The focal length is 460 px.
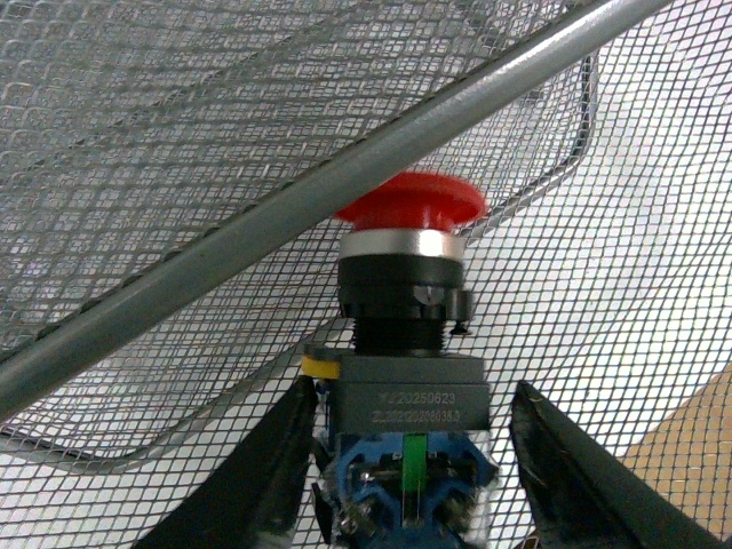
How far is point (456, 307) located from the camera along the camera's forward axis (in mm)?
90

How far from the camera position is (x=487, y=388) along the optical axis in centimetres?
8.7

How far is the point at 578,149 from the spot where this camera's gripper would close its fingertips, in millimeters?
100

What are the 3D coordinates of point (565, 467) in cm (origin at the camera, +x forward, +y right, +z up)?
(7.8, 3.4, -3.2)

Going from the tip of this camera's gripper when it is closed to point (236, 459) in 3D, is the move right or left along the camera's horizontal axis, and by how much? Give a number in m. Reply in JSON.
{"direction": "left", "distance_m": 0.029}

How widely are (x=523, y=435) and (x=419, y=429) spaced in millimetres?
27

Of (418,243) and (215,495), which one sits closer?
(215,495)

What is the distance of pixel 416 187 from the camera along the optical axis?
0.084 metres

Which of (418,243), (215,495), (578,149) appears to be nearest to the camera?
(215,495)

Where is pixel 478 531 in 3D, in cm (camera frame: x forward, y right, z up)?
(8.4, 2.1, -4.6)

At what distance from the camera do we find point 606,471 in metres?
0.070

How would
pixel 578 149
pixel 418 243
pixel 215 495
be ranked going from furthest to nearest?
pixel 578 149 → pixel 418 243 → pixel 215 495

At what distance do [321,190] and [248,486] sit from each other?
0.048 metres

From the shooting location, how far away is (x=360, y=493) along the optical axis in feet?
0.273

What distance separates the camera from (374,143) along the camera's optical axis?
0.077 meters

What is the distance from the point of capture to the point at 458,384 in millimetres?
86

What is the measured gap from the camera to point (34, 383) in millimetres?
77

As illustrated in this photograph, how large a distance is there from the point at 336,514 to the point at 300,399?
23 mm

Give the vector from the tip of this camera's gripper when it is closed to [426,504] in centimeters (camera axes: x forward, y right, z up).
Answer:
(-1.8, 0.2, -2.0)

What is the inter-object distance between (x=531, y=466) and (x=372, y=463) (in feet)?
0.110

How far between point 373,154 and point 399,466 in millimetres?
56

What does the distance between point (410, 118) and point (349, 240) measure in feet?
0.084

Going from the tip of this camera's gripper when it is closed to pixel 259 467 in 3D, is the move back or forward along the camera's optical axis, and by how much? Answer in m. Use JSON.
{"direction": "back", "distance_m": 0.031}

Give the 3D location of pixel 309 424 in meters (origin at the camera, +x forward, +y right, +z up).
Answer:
(0.090, -0.011, -0.028)

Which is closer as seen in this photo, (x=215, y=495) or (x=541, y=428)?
(x=215, y=495)

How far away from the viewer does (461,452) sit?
0.085 metres
